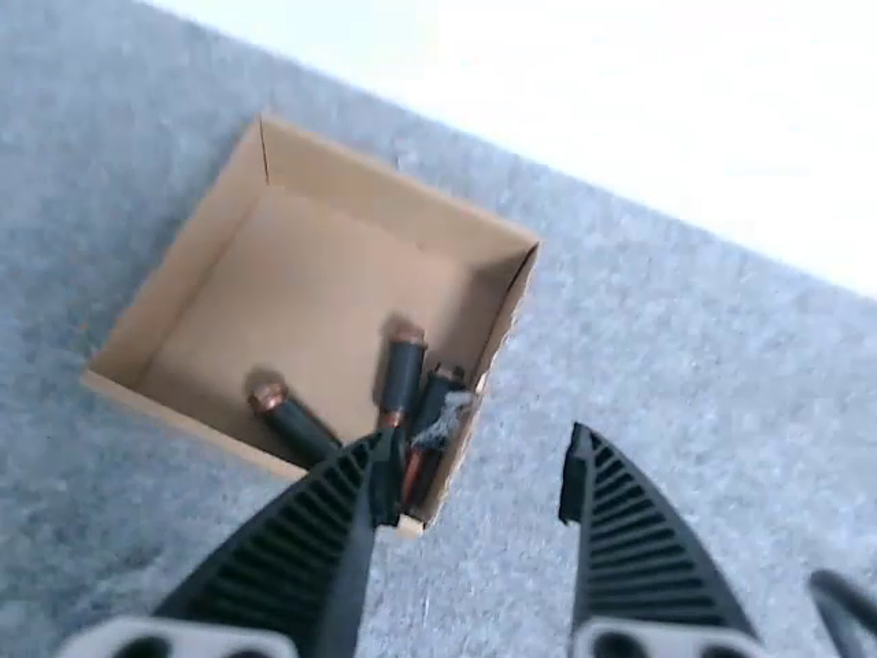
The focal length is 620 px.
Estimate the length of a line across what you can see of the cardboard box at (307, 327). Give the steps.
Real size ≈ 15.2 cm
Endpoints: (248, 459), (382, 164)
Size in the image = √((382 - 248)² + (459 - 164)²) = 324 px
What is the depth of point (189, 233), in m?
0.283
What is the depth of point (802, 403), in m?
0.358
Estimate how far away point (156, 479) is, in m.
0.287
